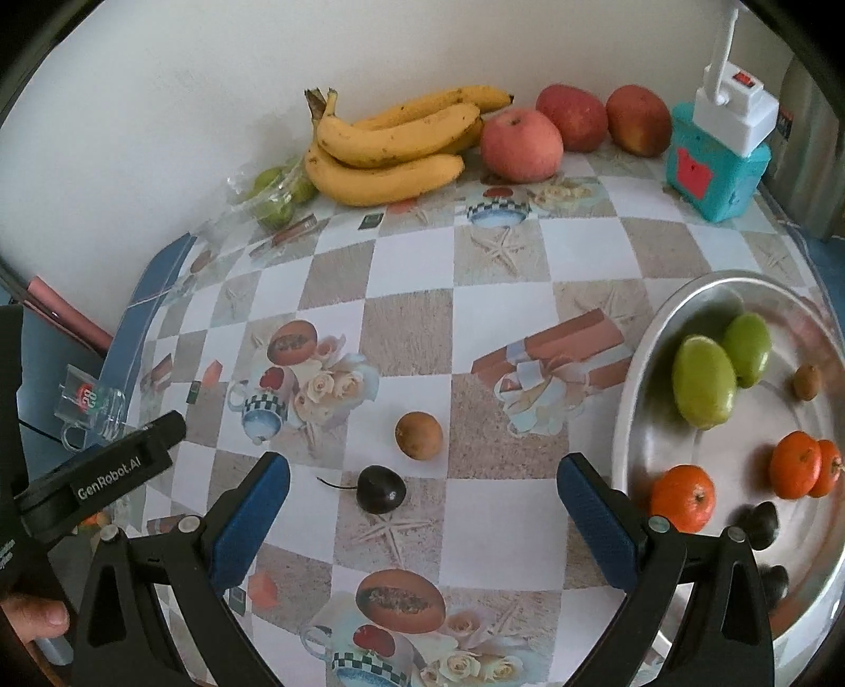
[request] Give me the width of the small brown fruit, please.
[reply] 2.5 centimeters
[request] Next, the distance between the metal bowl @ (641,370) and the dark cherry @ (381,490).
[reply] 14.4 centimeters
